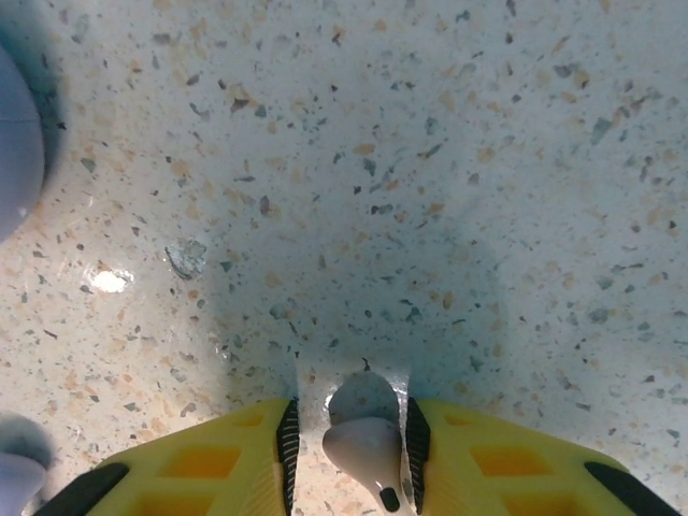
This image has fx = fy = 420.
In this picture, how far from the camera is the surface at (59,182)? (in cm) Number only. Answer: 8.2
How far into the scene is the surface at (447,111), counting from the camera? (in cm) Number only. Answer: 7.3
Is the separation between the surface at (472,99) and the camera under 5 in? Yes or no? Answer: yes
